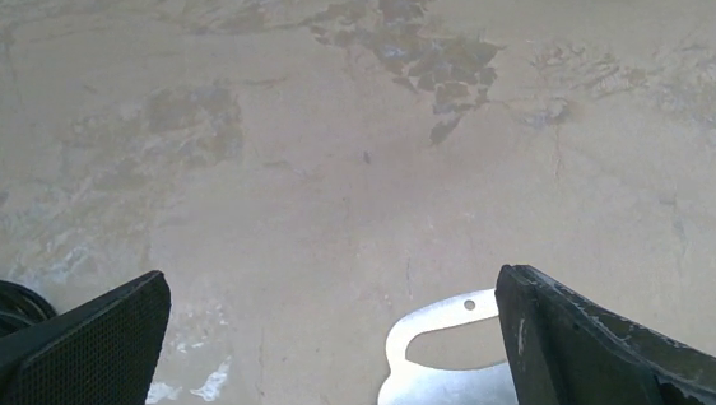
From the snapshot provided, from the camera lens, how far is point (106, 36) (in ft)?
1.571

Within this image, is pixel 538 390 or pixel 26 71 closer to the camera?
pixel 538 390

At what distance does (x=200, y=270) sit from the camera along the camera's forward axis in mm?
384

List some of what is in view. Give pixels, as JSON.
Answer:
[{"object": "keyring", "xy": [446, 382]}]

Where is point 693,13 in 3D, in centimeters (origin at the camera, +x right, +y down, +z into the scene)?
(31.0, -17.5, 48.8)

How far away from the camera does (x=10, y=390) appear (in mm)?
77

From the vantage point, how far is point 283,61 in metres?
0.465

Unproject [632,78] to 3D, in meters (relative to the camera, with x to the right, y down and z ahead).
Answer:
(0.234, -0.106, 0.455)

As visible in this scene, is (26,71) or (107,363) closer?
(107,363)

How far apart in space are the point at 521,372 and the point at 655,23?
0.467 meters

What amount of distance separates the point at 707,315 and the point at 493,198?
16.4 centimetres

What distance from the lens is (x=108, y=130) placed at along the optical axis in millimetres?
435

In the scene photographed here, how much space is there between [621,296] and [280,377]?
23.6 centimetres

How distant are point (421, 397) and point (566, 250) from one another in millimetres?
147

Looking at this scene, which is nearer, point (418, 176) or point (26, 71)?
point (418, 176)

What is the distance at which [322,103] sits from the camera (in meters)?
0.445

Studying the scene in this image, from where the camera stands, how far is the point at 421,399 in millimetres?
346

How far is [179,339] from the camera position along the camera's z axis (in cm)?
36.4
